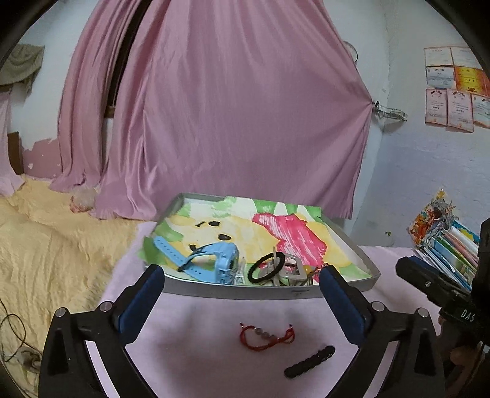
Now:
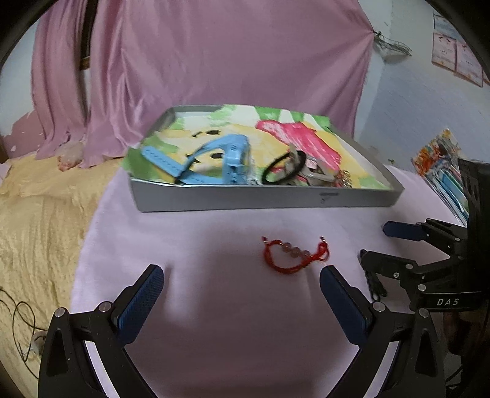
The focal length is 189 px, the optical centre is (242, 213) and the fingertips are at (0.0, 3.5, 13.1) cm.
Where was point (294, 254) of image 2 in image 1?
[264, 337]
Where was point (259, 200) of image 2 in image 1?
[241, 295]
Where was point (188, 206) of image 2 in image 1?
[186, 293]
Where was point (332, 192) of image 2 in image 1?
[303, 289]
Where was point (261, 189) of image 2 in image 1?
[243, 288]
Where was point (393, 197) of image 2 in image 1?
[369, 284]
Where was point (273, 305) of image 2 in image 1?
[242, 371]
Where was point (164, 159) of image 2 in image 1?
[171, 250]
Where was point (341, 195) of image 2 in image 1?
[311, 290]
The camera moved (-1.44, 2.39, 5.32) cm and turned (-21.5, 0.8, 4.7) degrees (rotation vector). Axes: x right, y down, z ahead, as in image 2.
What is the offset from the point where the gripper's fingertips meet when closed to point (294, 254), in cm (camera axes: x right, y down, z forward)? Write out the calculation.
Match in image 1: (264, 337)
Lens distortion: too large to triangulate
Depth by eye ≈ 14.5 cm
Right of the camera ≈ 4.2 cm
Down from the camera ≈ 3.3 cm
Offset = (right, down, depth) - fingertips = (4.2, 3.3, 14.5) - (0.0, 3.5, 13.1) = (4.2, -0.2, 1.4) cm
Would closing now pinch that exact spot? maybe
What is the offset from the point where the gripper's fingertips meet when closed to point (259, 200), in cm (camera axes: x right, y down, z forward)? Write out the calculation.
Match in image 1: (241, 295)
Lens distortion: too large to triangulate
Depth by eye ≈ 16.4 cm
Right of the camera = (x - centre x) · depth / focal length = (259 - 242) · 16.4 / 189 = 1.5 cm
Down from the camera = (y - centre y) · depth / focal length = (200 - 213) · 16.4 / 189 = -1.1 cm
Offset = (right, down, depth) - fingertips = (1.5, -1.1, 16.4) - (0.0, 3.5, 13.1) = (1.5, -4.6, 3.3) cm
Would closing now pinch that exact spot? no
